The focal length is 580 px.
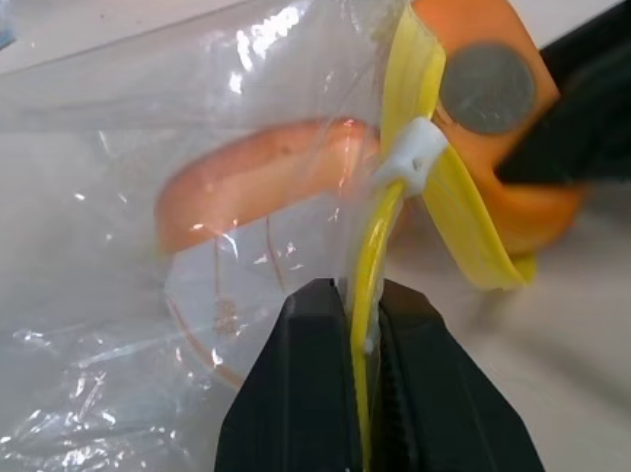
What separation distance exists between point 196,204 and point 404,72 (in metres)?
0.07

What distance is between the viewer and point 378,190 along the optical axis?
84 mm

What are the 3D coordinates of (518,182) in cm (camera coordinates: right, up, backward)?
(5.0, 1.3, -14.4)

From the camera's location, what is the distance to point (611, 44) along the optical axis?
166mm

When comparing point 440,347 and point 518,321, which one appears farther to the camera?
point 518,321

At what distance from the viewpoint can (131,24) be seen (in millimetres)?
365

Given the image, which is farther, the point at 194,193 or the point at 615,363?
the point at 194,193

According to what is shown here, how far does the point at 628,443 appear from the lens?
119 millimetres

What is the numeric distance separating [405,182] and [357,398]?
0.102 ft

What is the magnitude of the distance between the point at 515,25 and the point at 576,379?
8.6 centimetres

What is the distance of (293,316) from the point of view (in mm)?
75

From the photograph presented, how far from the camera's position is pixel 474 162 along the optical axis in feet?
0.46

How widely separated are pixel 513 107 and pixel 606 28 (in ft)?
0.17

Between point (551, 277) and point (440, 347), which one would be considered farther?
point (551, 277)

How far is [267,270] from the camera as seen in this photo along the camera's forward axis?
15.0cm

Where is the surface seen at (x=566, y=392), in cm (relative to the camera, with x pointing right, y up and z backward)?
(5.6, -3.5, -13.0)

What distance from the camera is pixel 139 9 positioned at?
1.256ft
